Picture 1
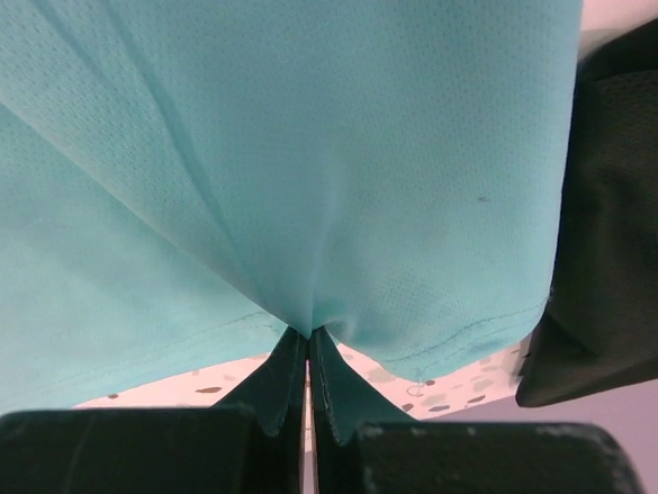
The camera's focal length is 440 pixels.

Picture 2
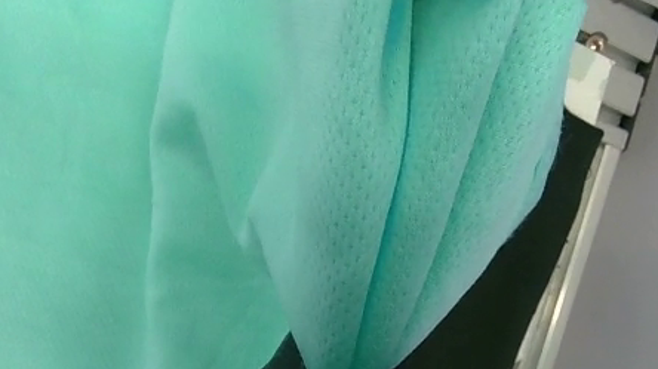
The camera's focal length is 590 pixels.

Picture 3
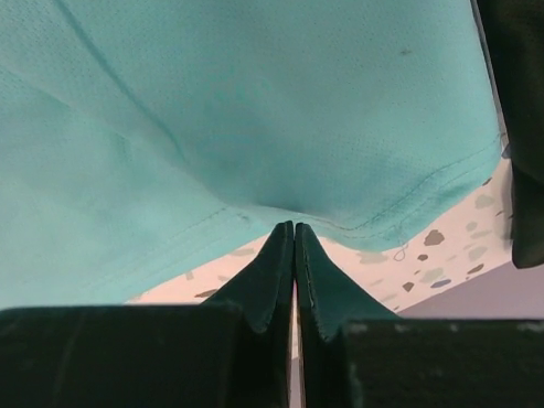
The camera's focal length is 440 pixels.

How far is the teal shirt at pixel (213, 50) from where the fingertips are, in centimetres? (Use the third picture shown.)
6.6 centimetres

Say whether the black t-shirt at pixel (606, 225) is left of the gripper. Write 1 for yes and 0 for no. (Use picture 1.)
0

